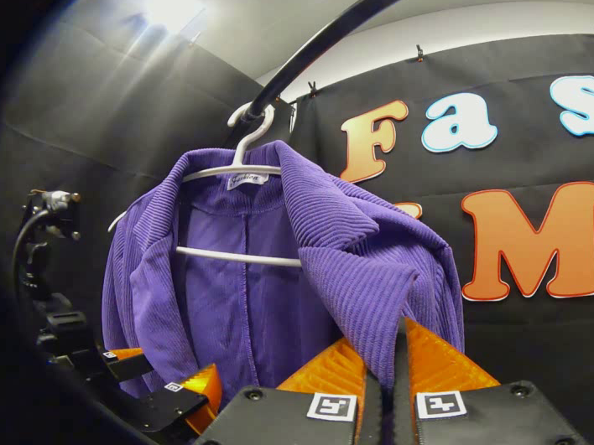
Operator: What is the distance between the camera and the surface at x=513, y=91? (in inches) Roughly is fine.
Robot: about 20 in
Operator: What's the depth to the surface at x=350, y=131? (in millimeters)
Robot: about 960 mm
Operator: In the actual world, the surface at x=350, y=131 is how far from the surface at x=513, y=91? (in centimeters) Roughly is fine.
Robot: about 61 cm
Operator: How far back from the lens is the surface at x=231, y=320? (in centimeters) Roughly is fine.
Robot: about 27 cm
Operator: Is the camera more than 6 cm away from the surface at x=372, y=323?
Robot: yes
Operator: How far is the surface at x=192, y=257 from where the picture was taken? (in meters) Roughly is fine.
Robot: about 0.31 m
